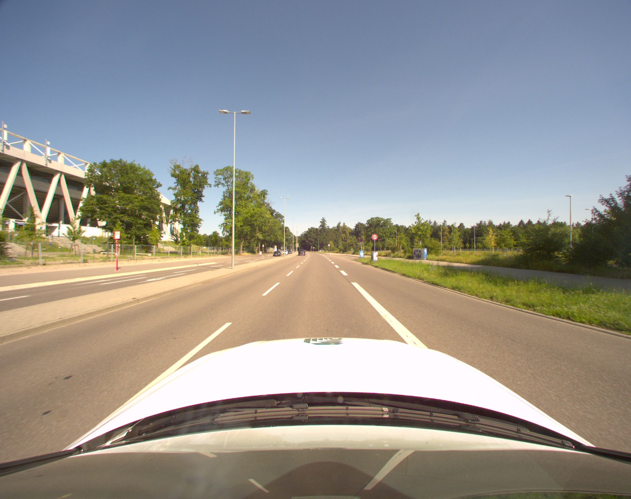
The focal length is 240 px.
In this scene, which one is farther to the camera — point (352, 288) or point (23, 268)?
point (23, 268)

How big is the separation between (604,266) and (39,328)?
21.4 meters

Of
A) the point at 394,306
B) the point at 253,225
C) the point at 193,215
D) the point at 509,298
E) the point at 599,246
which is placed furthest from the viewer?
the point at 253,225

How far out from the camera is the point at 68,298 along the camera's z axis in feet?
26.6

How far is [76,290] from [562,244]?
26.2 m

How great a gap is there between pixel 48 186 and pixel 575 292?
99803 millimetres

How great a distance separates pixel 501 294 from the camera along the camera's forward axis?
7567 mm

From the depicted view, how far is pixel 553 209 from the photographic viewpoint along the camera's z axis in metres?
14.9

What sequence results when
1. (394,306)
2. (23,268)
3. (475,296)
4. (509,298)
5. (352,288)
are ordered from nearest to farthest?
(394,306), (509,298), (475,296), (352,288), (23,268)

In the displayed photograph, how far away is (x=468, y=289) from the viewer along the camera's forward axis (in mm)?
8590

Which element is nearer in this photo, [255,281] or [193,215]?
[255,281]

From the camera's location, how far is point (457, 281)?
9373 mm

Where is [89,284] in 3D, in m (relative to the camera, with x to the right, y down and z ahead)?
(-11.97, 1.86, 12.24)

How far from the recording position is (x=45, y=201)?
6814 cm

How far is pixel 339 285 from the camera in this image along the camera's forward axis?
9932mm

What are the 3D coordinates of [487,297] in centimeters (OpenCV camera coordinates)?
(535, 154, 751)

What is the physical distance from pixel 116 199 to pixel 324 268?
45.6m

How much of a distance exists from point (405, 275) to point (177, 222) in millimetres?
49683

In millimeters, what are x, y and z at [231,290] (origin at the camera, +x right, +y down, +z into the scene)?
(-3471, 1628, 9271)

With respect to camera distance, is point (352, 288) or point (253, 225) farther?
point (253, 225)

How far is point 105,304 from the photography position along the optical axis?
653cm

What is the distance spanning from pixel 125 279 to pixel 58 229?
73.9 m

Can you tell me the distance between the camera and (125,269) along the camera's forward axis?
19.8 metres
